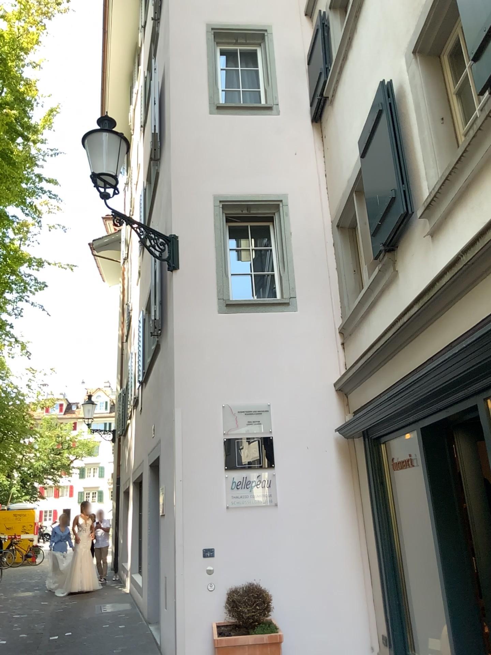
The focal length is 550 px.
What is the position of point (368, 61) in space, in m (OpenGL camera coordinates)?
(1.05, 2.28, -4.71)

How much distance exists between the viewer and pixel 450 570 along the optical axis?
3.78 meters

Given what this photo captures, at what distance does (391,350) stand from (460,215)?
1.40 m

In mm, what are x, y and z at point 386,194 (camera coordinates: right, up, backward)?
(1065, 1001, -4164)

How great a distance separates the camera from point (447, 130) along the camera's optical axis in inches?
138

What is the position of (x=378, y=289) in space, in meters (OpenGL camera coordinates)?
(1.10, 0.31, -4.55)

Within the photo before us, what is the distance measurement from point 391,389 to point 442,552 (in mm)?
1223

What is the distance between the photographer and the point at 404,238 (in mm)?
4020

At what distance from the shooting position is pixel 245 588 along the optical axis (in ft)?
15.1

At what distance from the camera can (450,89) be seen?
348 cm

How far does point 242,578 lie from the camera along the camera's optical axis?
4.93m

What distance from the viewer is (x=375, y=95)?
4195 millimetres

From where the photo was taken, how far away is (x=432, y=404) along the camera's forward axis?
357cm

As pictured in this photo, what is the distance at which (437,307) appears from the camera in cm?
344
